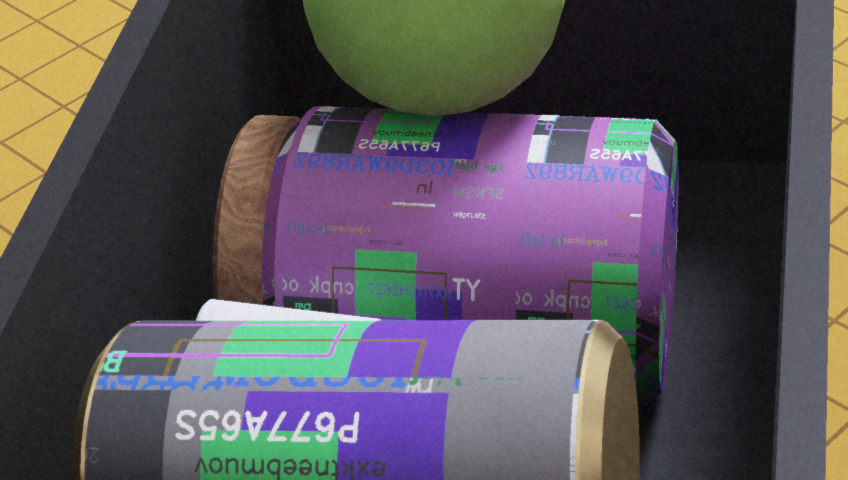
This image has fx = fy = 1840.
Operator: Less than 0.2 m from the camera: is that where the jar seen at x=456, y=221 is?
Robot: no
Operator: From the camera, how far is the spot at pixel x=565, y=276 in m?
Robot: approximately 0.505 m
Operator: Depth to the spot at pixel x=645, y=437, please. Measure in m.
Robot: approximately 0.549 m
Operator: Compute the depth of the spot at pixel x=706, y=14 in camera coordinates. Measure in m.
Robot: approximately 0.609 m
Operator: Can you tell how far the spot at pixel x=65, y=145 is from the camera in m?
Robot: approximately 0.487 m
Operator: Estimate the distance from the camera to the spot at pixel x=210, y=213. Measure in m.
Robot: approximately 0.587 m
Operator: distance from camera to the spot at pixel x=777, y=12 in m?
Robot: approximately 0.603 m
